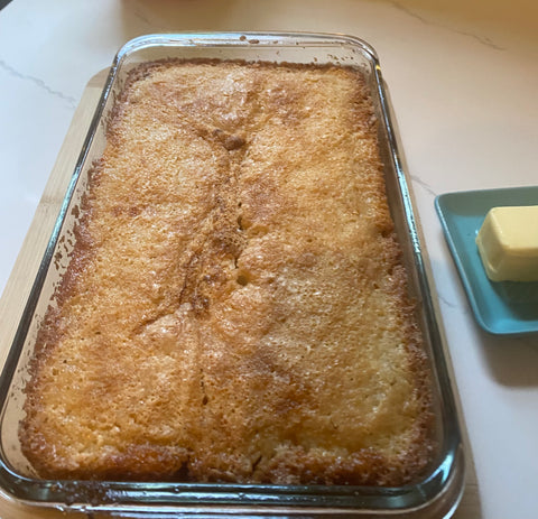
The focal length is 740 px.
Looking through the camera, the golden brown crust seen at 232,293 is about 463 mm away.
The vector from pixel 291,379 to the golden brown crust seen at 232,293 has a length of 70 mm.
Relative to the camera, pixel 291,379 sits at a depth of 429 mm.
Judging by eye, pixel 312,201 is 500 mm from the camera.
Pixel 113,197 appears at a camera distance of 509 mm.
Pixel 354,314 sits 454 mm from the camera.
